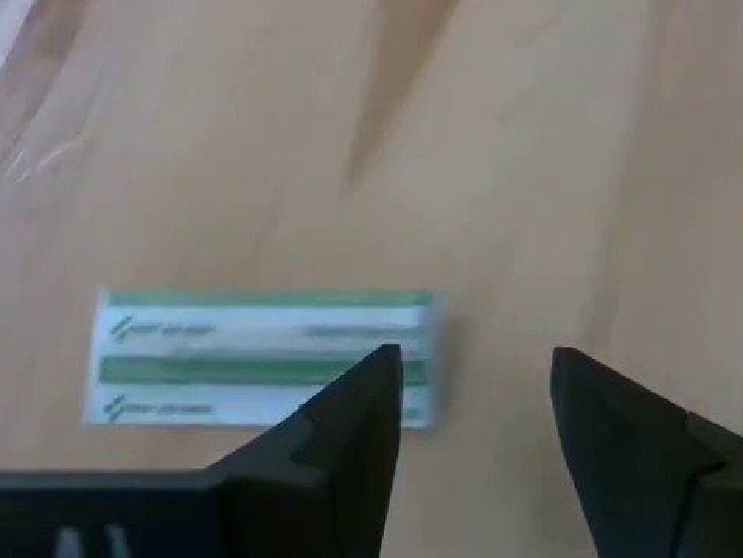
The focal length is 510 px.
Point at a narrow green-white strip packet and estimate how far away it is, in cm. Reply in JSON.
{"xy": [216, 358], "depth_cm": 12.9}
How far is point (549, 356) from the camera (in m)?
0.14
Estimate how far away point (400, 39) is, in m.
0.15
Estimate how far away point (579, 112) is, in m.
0.15
